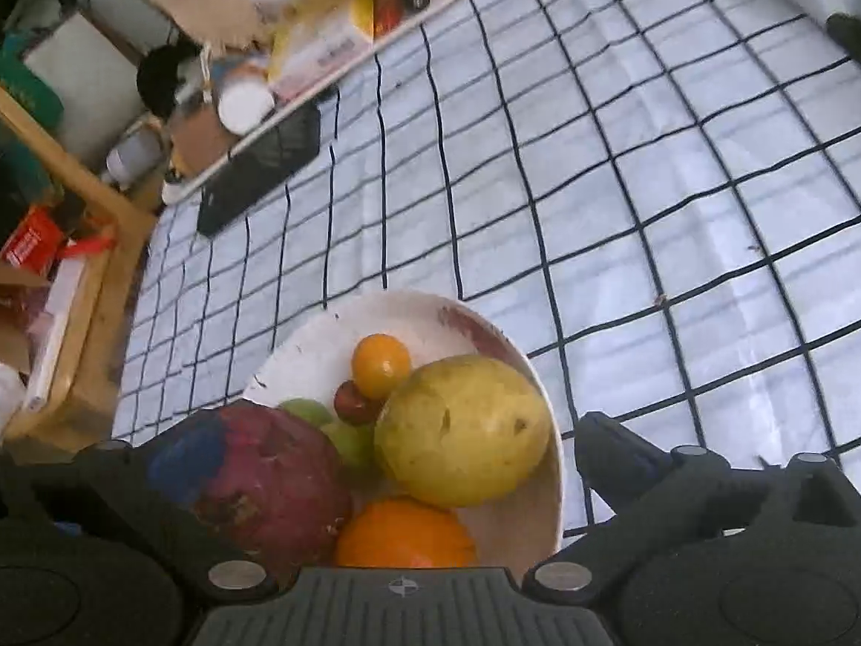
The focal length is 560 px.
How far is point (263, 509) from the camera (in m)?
0.167
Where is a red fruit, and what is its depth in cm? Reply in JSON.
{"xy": [353, 407], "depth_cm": 25.4}
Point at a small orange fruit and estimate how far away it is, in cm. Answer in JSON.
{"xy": [402, 531], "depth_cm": 17.6}
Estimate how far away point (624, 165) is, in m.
0.244
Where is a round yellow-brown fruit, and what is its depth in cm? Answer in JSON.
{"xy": [465, 431], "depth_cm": 16.5}
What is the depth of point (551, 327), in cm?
23.3
